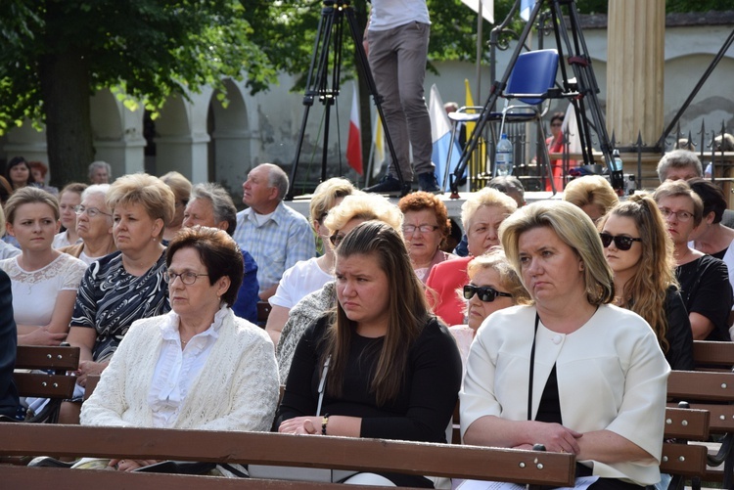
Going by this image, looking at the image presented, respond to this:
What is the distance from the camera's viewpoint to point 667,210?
1270cm

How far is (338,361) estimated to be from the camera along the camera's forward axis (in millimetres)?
8766

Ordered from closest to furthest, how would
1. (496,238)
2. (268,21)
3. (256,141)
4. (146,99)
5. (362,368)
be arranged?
(362,368), (496,238), (146,99), (268,21), (256,141)

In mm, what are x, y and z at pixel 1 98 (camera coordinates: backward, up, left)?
(-37812, 2353, 5858)

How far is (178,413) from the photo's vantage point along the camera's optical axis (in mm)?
9305

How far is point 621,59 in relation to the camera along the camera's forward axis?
2386 cm

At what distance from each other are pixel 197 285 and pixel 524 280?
6.06 ft

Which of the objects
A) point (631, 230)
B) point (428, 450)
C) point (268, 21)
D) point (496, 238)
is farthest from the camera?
point (268, 21)

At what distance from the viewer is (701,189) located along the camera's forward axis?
546 inches

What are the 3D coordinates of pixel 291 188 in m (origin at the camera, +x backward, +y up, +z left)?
(-19.36, 0.47, 0.62)

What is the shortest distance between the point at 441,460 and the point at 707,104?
131ft

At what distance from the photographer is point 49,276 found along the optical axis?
44.5 feet

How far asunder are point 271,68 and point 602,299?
39263mm

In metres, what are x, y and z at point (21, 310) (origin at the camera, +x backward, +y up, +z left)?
(-13.55, -0.38, 1.99)

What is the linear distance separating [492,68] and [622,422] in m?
17.3

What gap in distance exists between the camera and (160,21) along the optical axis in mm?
36281

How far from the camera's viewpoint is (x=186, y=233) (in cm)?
987

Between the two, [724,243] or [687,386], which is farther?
[724,243]

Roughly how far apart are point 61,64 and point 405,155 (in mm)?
17720

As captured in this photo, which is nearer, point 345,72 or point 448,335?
point 448,335

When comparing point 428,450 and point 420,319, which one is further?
point 420,319

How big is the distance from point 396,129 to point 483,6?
25.7 feet

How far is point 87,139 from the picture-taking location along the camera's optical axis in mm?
36375
